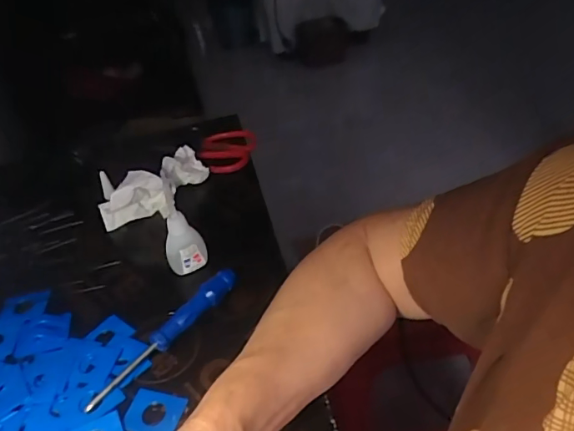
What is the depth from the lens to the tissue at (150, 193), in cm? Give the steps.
Edge pixels: (98, 205), (209, 171)
Physical size across the view ≈ 12.5 cm
Size in the image = √((209 - 98)² + (205 - 171)²) = 116 px
Focal length ≈ 480 px
Distance from the camera = focal length · physical size / size in the image = 480 · 12.5 / 116 = 51.7 cm
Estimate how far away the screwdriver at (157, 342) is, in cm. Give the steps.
Edge pixels: (86, 413), (232, 269)
Physical size across the view ≈ 16.5 cm
Size in the image = √((232 - 86)² + (413 - 269)²) = 205 px
Distance from the camera = focal length · physical size / size in the image = 480 · 16.5 / 205 = 38.6 cm
